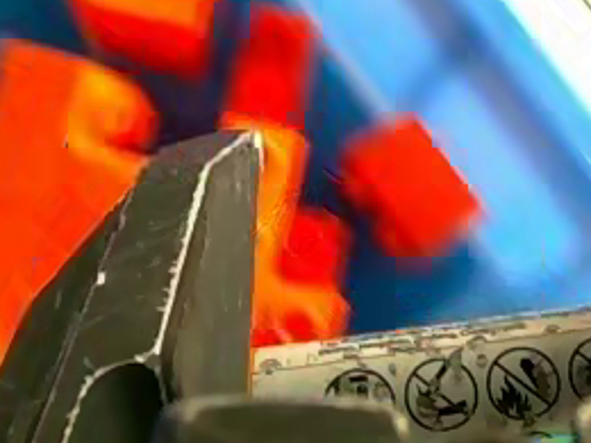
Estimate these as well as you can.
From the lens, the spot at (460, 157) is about 8 inches away.
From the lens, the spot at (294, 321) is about 7 inches away.
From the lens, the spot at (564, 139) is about 6 inches away.
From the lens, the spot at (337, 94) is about 8 inches away.
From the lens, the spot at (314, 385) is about 4 inches away.
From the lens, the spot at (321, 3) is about 8 inches away.
